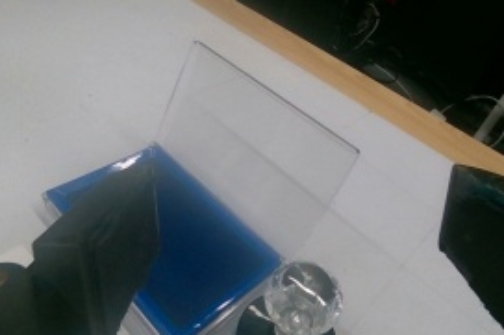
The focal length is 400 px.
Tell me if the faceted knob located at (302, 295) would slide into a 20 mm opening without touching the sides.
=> nope
